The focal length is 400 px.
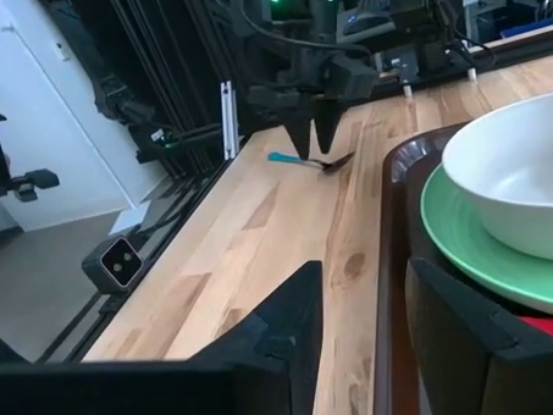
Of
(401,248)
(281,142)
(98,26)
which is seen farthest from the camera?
(98,26)

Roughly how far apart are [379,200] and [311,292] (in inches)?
14.02

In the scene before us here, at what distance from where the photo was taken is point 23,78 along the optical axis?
2895 millimetres

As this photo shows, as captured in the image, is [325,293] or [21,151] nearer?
[325,293]

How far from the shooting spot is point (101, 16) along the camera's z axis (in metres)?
2.537

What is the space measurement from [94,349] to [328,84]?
37.9 cm

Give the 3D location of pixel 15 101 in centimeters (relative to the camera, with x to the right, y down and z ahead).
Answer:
(-182.4, -74.5, 301.2)

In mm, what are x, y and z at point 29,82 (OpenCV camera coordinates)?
(-1664, -853, 2899)

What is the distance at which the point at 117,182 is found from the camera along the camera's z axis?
129.59 inches

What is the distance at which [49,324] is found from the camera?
2471 mm

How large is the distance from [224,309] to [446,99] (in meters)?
0.466

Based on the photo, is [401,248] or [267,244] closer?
[401,248]

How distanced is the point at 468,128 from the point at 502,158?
42 millimetres

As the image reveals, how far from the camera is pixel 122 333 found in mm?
406

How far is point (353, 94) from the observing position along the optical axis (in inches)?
18.38

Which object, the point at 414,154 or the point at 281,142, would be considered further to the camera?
the point at 281,142

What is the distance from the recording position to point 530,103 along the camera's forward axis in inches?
12.37

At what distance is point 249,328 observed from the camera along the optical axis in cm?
6.8

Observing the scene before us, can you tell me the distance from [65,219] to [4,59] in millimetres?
1355

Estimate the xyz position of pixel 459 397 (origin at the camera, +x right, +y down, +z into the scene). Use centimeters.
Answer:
(3.3, 3.4, 6.7)

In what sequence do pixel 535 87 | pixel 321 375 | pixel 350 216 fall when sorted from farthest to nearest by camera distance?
pixel 535 87 → pixel 350 216 → pixel 321 375

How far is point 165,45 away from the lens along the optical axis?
261.6 centimetres

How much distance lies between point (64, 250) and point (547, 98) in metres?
3.624
